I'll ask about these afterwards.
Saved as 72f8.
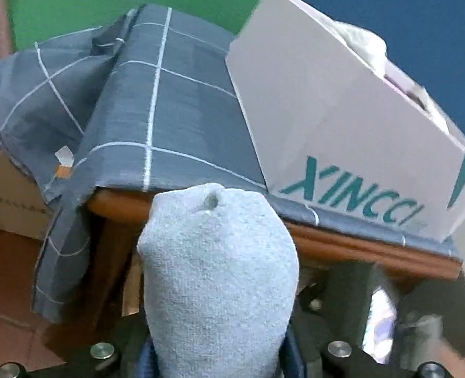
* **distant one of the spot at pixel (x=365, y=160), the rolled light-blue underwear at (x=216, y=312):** the spot at pixel (x=365, y=160)
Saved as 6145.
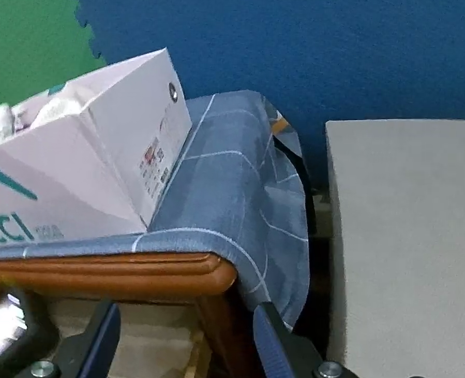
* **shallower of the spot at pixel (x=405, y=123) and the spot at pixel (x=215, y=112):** the spot at pixel (x=405, y=123)
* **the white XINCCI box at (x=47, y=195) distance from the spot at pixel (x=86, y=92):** 23.6 cm
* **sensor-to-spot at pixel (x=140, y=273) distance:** 22.7 cm
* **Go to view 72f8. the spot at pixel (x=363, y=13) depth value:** 51.5 cm
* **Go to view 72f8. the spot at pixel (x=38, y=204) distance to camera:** 50.5 cm
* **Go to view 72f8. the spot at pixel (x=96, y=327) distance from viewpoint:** 41.2 cm
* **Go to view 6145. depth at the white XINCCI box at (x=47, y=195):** 23.4 cm
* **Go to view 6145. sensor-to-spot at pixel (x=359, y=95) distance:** 52.2 cm
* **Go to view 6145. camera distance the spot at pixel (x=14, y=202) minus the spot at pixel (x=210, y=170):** -7.5 cm
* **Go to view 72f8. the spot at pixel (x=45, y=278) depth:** 27.4 cm
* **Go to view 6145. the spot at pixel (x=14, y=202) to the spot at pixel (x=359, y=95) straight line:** 54.1 cm
